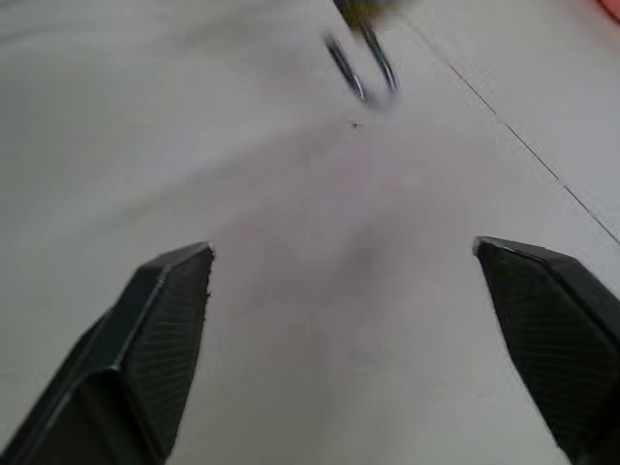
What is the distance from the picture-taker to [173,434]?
0.230ft

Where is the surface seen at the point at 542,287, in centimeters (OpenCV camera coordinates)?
(4.5, 1.0, 7.2)

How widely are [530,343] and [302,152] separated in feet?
0.534

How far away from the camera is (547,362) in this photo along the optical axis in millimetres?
71

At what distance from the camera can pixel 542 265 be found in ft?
0.240

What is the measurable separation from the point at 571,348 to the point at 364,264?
0.373 ft

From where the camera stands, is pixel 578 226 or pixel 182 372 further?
pixel 578 226

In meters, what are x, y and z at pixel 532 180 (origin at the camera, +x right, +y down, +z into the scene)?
(0.153, -0.035, 0.255)

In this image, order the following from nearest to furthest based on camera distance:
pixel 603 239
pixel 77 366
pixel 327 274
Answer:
pixel 77 366 < pixel 327 274 < pixel 603 239

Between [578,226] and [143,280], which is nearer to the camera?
[143,280]

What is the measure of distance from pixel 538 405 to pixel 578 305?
2.5 centimetres

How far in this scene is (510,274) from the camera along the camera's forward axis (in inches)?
3.31

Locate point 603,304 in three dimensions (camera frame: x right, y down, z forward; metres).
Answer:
(0.049, 0.012, 0.062)

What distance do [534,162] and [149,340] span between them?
28.1 centimetres

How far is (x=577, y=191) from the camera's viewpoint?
26.0cm

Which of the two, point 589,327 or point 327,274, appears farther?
point 327,274

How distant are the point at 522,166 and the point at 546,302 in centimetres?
22.3

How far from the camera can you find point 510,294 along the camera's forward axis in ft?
0.277

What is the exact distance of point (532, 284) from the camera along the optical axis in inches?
2.97

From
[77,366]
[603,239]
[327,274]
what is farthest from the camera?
[603,239]

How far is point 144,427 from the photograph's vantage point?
2.42 inches

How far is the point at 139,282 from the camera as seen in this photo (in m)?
0.070
